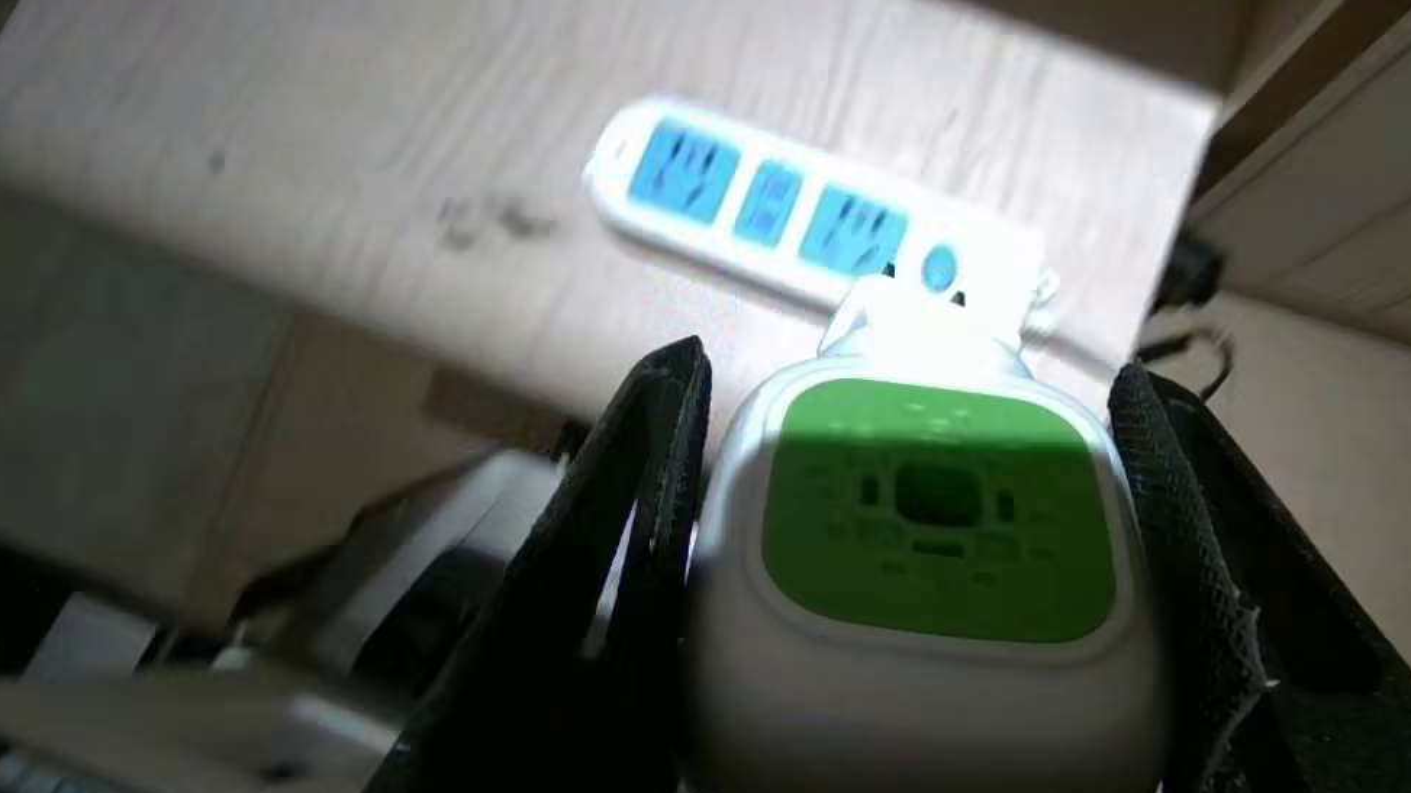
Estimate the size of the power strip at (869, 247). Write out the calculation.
True span ≈ 17.2 cm
Endpoints: (594, 152), (1032, 304)
Span in the image = √((1032 − 594)² + (304 − 152)²) = 464 px
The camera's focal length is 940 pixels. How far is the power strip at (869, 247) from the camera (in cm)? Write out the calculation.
Depth = focal length × true span / span in the image = 940 × 17.2 / 464 = 34.8 cm
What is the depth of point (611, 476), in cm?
9.0
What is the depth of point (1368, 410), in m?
1.099
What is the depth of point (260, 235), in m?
0.379
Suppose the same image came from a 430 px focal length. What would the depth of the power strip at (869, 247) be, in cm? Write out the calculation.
Depth = focal length × true span / span in the image = 430 × 17.2 / 464 = 15.9 cm
